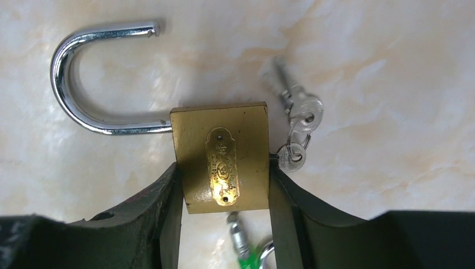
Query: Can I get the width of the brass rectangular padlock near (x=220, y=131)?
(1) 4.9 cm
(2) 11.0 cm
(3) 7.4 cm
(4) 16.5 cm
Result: (1) 4.9 cm
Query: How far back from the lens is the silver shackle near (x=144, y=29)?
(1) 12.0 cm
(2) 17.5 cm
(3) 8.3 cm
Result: (1) 12.0 cm
